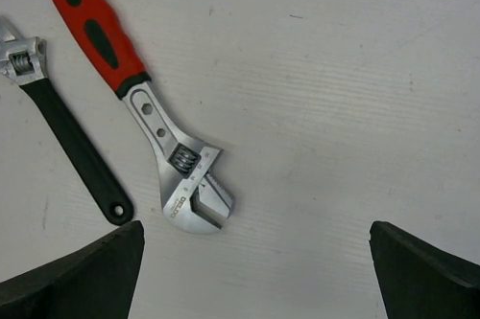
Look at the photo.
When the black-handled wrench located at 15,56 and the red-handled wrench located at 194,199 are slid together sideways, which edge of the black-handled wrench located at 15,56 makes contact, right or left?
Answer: right
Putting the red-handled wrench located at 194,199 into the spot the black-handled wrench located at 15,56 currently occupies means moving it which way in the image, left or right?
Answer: left
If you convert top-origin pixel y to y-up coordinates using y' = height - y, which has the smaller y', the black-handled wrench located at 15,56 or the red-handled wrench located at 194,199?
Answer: the red-handled wrench
